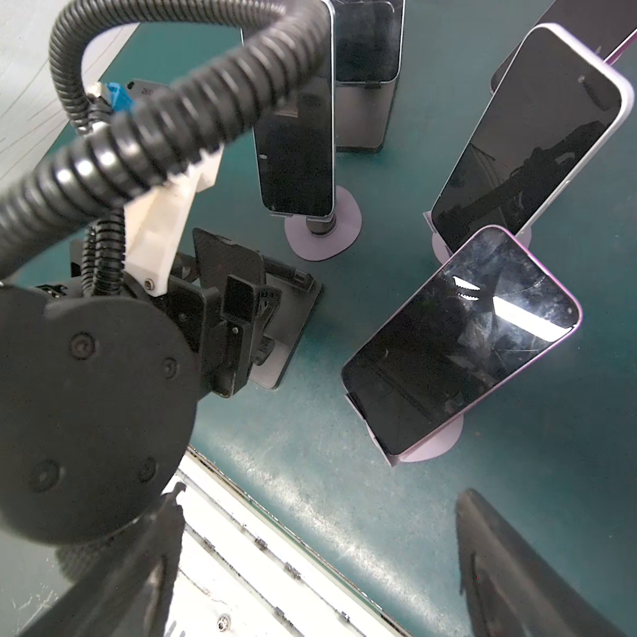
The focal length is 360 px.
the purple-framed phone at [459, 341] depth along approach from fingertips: 119 millimetres
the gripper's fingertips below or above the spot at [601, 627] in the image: Above
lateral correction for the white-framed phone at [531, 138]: Right
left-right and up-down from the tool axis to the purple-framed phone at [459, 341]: Right 86 millimetres / down 25 millimetres
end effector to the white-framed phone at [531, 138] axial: 170 millimetres
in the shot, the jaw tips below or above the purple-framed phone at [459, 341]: Below
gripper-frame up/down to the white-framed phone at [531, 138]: Up 76 millimetres
